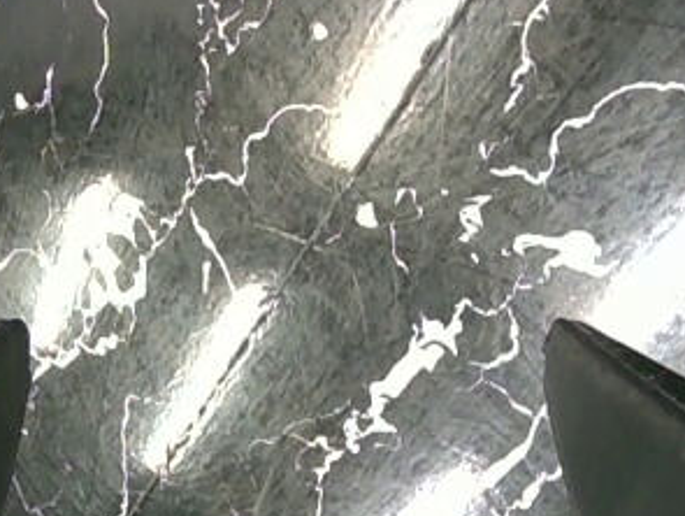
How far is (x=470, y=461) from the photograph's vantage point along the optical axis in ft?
0.81

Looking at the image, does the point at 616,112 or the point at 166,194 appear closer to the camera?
the point at 616,112

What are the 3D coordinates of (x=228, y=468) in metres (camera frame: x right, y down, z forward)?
(-0.038, 0.070, 0.304)

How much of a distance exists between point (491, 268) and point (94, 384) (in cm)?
17.1

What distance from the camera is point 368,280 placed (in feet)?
0.81

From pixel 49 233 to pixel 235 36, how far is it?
11.6 centimetres

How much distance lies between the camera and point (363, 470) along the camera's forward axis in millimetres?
271

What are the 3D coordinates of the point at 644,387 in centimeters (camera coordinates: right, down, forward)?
(3.7, 1.6, 11.3)

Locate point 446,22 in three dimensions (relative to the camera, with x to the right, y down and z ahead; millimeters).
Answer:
(24, -54, 209)

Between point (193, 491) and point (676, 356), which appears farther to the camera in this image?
point (193, 491)

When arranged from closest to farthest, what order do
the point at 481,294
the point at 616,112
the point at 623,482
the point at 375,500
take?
the point at 623,482 < the point at 616,112 < the point at 481,294 < the point at 375,500

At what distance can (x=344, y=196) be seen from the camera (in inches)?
9.49

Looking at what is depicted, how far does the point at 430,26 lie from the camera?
212mm

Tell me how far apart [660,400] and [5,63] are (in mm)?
256

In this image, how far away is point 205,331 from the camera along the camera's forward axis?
28.8 cm

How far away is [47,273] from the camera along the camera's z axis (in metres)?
0.32

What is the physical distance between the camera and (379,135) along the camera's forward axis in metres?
0.23

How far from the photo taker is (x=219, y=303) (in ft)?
0.92

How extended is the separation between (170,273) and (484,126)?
0.12 metres

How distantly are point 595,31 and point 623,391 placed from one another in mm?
100

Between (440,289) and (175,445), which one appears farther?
(175,445)

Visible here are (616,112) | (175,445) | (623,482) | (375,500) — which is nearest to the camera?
(623,482)
